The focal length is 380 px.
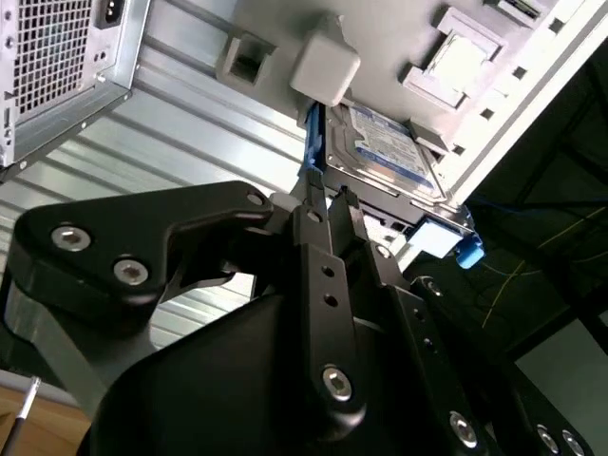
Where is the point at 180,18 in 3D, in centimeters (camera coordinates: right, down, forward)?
(-9.9, -17.0, 30.4)

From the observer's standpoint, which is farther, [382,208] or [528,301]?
[528,301]

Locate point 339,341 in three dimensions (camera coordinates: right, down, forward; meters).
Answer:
(0.007, 0.023, 0.074)

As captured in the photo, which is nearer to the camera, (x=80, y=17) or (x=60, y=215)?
(x=60, y=215)

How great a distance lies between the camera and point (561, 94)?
1.099 metres

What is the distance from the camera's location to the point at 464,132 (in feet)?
1.142

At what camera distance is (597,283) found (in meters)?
1.465

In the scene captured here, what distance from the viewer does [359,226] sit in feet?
0.458

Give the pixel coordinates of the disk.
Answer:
(384,147)

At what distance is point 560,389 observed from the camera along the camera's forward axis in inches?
58.18

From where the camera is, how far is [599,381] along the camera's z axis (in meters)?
1.358

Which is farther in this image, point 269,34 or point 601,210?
point 601,210

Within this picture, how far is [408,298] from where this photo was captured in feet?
0.326

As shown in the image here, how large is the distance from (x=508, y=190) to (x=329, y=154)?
4.216 feet

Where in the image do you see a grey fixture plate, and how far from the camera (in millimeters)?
(285, 28), 301 millimeters

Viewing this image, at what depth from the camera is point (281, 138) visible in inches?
14.13

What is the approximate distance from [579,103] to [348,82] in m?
1.259

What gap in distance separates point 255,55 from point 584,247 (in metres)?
1.547
